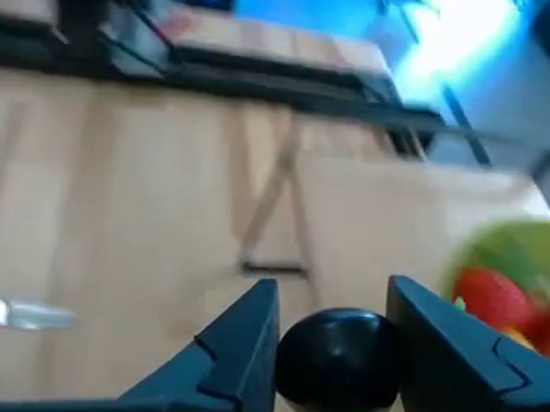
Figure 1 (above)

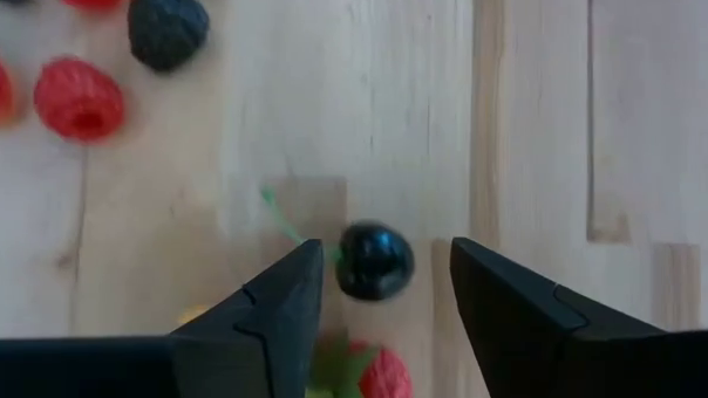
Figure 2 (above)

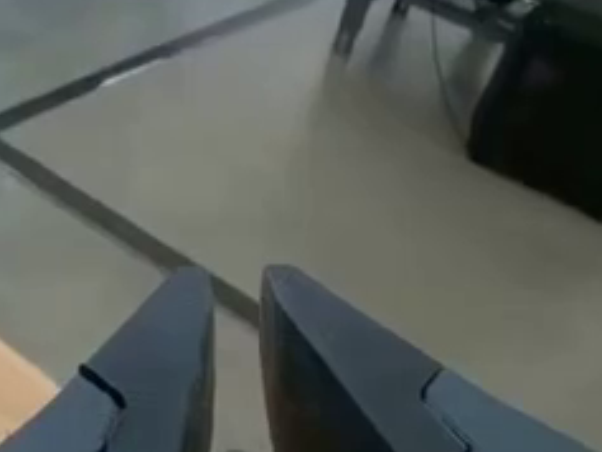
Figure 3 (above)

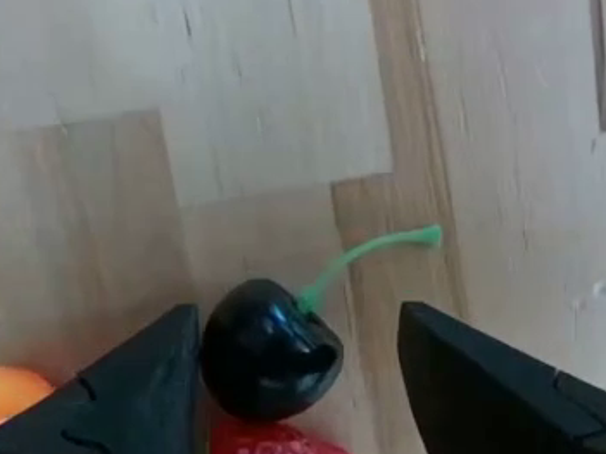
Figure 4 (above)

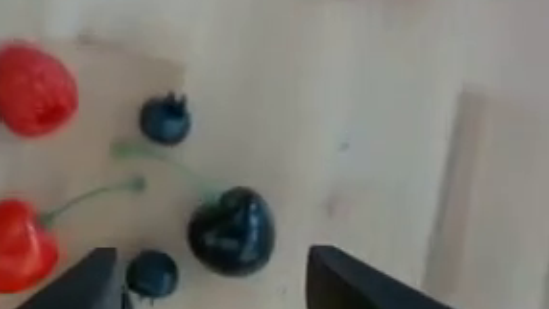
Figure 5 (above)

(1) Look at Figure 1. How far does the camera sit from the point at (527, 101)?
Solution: 2.58m
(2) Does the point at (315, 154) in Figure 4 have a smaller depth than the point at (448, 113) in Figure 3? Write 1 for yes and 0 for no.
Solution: 1
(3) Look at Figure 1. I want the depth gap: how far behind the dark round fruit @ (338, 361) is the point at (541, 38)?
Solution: 3.03m
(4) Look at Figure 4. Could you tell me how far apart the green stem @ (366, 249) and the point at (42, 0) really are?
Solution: 0.08m
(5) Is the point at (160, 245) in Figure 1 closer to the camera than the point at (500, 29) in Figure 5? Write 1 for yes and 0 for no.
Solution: 0
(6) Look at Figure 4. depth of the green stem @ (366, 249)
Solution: 0.12m
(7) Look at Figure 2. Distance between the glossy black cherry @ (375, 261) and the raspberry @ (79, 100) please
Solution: 0.10m
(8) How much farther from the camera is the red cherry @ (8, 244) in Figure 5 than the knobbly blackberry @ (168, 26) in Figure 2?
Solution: 0.04m
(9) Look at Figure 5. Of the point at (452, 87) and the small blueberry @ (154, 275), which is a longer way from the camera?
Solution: The point at (452, 87)
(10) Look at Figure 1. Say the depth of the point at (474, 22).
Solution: 3.09m
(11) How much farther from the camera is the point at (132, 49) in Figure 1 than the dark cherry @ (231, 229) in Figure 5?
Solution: 0.34m
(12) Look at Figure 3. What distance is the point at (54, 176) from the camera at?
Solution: 2.08m
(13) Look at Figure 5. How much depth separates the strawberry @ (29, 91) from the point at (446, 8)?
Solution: 0.05m
